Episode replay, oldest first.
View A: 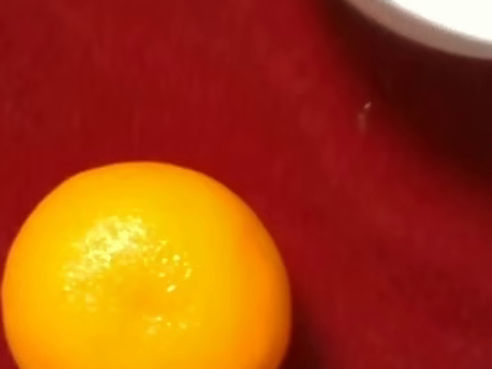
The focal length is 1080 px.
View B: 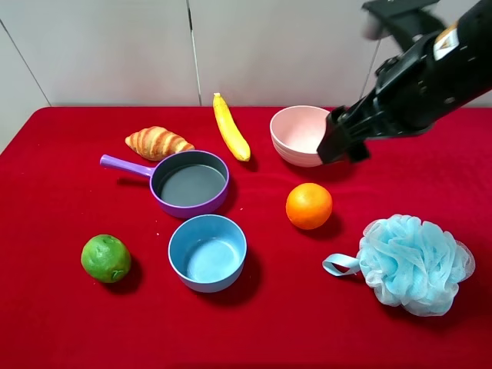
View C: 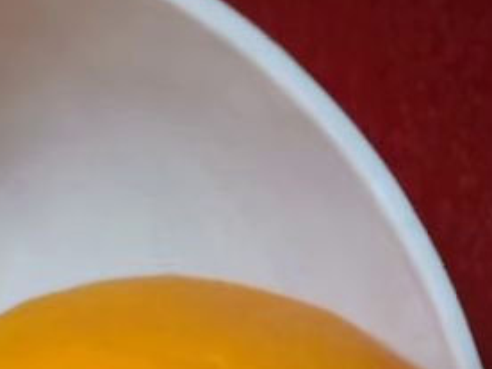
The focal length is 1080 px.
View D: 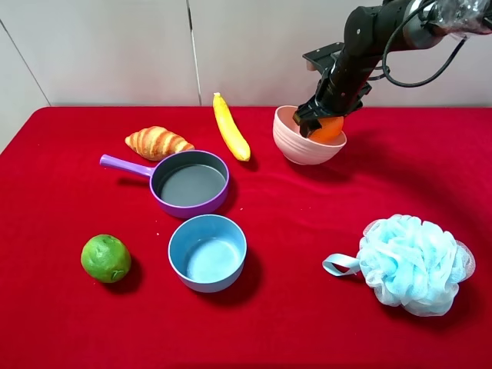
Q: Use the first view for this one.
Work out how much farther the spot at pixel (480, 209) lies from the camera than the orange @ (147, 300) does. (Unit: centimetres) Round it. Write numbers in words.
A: Eight centimetres.
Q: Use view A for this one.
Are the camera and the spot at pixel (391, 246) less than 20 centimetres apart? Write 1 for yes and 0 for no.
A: 0
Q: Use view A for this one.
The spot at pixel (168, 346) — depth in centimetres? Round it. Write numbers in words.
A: Twenty-six centimetres.
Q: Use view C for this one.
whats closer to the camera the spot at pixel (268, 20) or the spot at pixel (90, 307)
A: The spot at pixel (90, 307).
